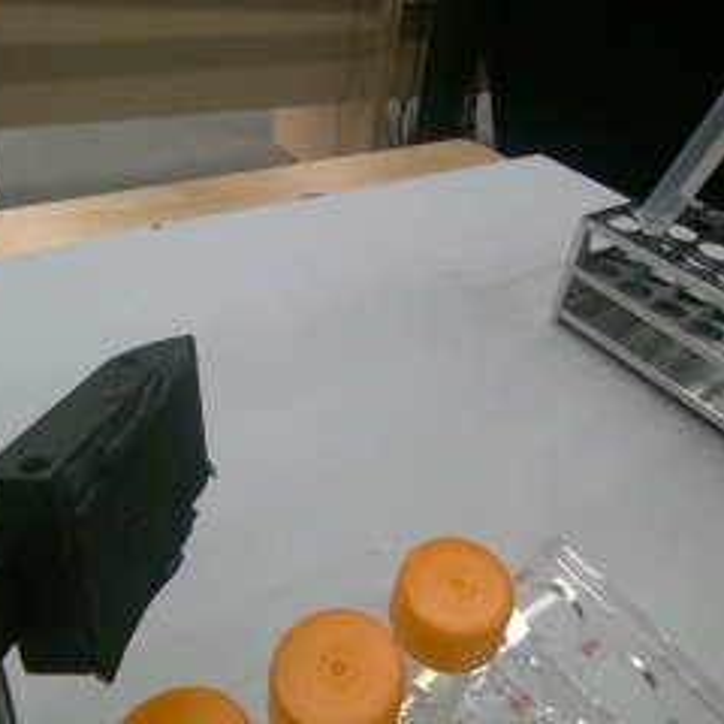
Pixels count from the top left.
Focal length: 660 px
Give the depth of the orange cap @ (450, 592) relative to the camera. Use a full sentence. Seen from the camera, the orange cap @ (450, 592) lies at a depth of 11.2 centimetres.
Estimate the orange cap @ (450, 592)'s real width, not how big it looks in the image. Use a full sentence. The physical width of the orange cap @ (450, 592) comes out to 1.9 centimetres.
